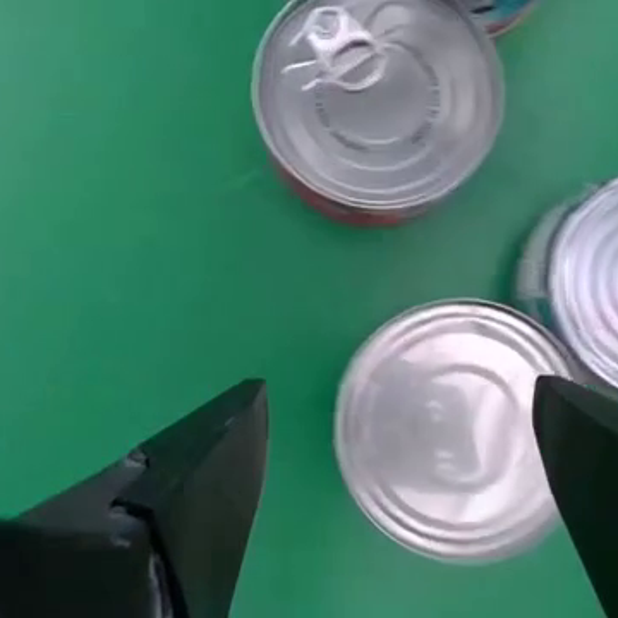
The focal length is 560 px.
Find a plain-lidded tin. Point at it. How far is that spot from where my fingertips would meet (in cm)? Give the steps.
Where the fingertips would meet: pixel (400, 403), depth ≈ 10.9 cm
Plain-lidded tin: pixel (452, 430), depth ≈ 19.0 cm
Forward = object depth − fingertip depth = 19.0 − 10.9 = 8.1 cm
Right of the fingertips ≈ 2.6 cm
Down from the fingertips ≈ 2.3 cm
Total distance = √(forward² + right² + down²) = √(8.1² + 2.6² + 2.3²) = 8.8 cm
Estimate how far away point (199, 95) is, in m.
0.227
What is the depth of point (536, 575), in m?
0.218
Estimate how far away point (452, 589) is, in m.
0.216
